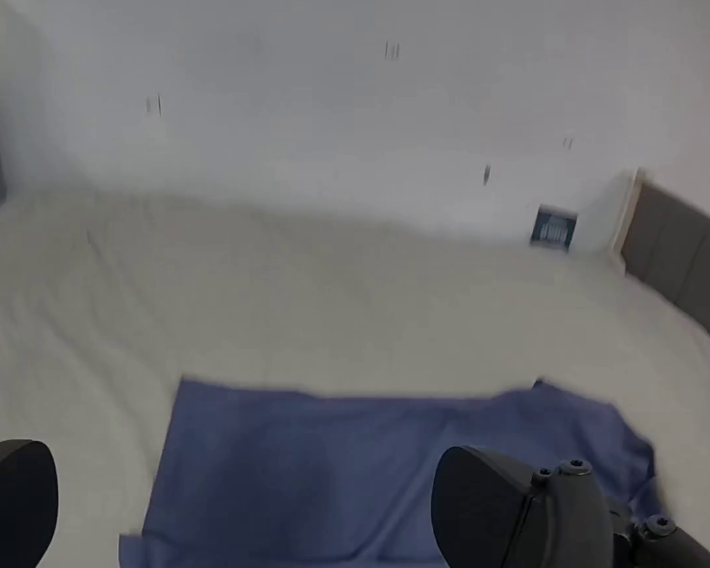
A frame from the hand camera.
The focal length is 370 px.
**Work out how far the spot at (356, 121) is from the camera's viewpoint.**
95.4 centimetres.

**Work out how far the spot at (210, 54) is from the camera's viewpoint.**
81.1 centimetres.

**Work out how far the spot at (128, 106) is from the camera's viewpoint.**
83.9 centimetres.

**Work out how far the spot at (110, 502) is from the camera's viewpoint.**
24.9 centimetres.

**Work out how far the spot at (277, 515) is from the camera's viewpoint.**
29.6 centimetres.

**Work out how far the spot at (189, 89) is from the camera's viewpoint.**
84.8 centimetres.

